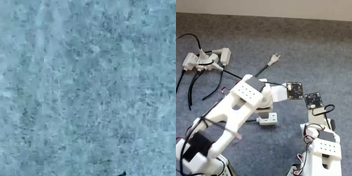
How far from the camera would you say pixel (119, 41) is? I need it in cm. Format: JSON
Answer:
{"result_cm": 16.0}
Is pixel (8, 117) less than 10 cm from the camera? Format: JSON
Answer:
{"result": false}
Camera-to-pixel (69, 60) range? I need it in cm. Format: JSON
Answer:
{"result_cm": 16.8}
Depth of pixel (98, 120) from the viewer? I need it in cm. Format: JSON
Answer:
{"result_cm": 16.9}
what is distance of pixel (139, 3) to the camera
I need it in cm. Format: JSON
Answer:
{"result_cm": 15.5}
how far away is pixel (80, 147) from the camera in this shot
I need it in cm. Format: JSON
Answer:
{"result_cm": 17.3}
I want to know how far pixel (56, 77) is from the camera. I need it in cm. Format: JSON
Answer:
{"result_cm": 17.1}
